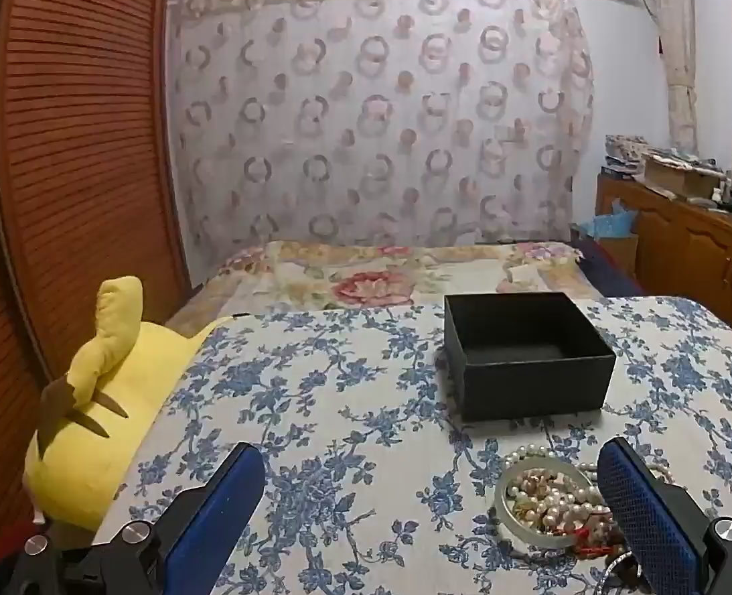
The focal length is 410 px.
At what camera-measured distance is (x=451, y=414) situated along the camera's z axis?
1.076 ft

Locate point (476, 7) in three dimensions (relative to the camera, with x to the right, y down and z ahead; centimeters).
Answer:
(51.0, -156.0, 174.3)

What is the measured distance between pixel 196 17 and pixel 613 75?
2360 mm

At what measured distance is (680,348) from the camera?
0.371 m

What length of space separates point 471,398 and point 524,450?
0.058m

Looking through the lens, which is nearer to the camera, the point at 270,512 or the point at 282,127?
the point at 270,512

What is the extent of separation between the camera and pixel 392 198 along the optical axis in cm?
218.7

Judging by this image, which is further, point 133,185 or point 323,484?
point 133,185

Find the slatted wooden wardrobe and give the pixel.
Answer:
[63,141]

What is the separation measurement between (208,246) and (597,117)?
7.759ft

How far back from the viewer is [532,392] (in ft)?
0.980

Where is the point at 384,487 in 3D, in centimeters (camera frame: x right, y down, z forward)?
(1.0, 13.0, 26.3)

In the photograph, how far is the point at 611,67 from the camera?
180.0 cm

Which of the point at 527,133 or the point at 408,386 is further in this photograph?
the point at 527,133

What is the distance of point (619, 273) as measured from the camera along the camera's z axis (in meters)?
1.238

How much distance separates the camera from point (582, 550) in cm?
18.7

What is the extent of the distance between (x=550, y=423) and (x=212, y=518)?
29.6cm

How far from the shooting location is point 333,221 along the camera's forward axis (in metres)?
2.233
